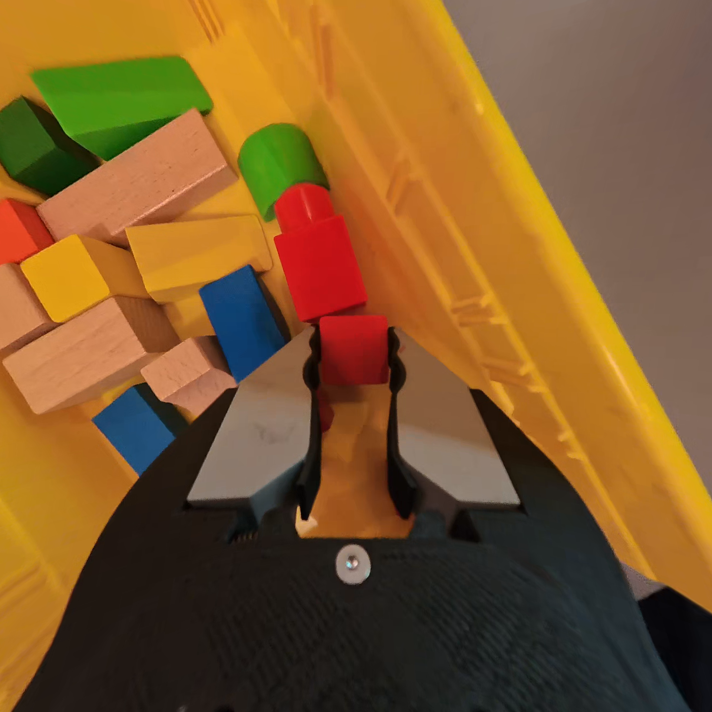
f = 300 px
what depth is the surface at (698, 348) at 6.3 inches
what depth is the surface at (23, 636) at 4.2 inches
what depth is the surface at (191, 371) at 5.3 inches
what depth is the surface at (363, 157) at 4.2 inches
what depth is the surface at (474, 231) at 3.0 inches
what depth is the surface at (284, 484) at 2.7 inches
